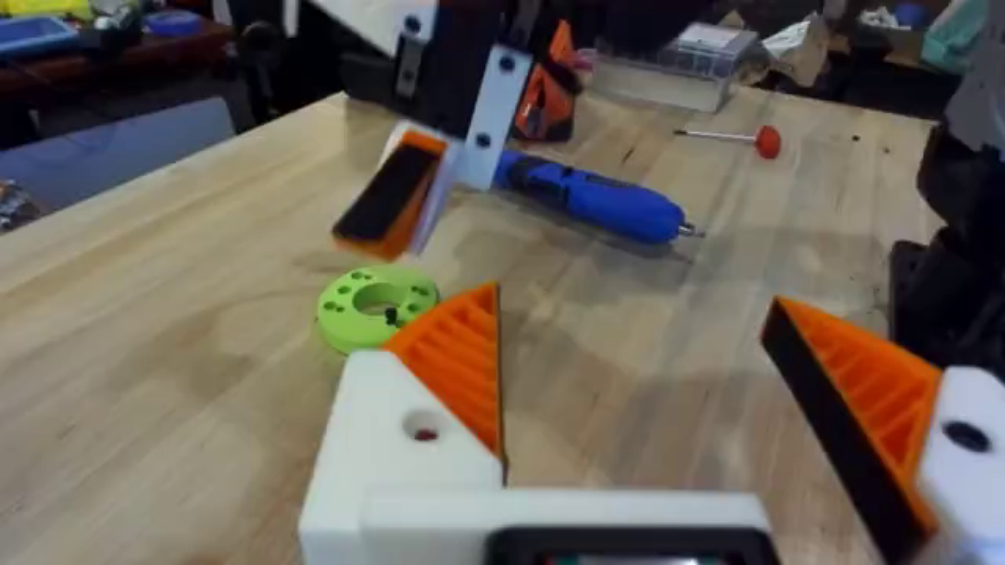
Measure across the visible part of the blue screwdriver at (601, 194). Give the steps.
True span ≈ 4.3 cm
Endpoints: (592, 222), (607, 178)
Span in pixels = √((607 - 592)² + (222 - 178)²) = 46 px
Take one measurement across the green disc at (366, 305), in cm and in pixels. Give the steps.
True span ≈ 8.7 cm
Endpoints: (324, 338), (414, 270)
Span in pixels = √((414 - 324)² + (338 - 270)²) = 113 px
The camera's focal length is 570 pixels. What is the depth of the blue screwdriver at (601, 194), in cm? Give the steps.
Depth = focal length · true span / span in pixels = 570 · 4.3 / 46 = 53.3 cm
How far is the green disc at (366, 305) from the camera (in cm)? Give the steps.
Depth = focal length · true span / span in pixels = 570 · 8.7 / 113 = 43.9 cm
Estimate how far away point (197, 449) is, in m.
0.338
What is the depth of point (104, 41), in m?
1.229
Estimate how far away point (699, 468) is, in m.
0.338
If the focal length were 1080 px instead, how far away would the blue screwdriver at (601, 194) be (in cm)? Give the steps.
Depth = focal length · true span / span in pixels = 1080 · 4.3 / 46 = 101.0 cm
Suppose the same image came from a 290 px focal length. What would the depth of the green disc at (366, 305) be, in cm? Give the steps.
Depth = focal length · true span / span in pixels = 290 · 8.7 / 113 = 22.3 cm
